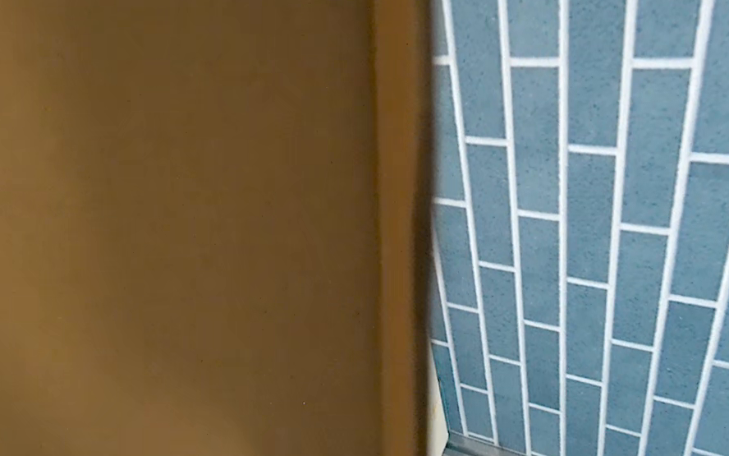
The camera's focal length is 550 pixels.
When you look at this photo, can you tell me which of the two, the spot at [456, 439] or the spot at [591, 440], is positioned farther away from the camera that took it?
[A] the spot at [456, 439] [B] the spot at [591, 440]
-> [A]
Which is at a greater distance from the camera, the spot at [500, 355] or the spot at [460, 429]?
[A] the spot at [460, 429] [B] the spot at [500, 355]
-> [A]
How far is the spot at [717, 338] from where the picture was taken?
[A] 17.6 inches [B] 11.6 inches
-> [A]
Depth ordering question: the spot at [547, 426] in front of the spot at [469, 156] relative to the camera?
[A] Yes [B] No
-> [B]
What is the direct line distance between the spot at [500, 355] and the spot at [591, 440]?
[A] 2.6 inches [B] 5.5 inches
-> [B]
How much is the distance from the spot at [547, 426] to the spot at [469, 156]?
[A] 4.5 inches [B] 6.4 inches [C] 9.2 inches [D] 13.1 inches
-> [D]
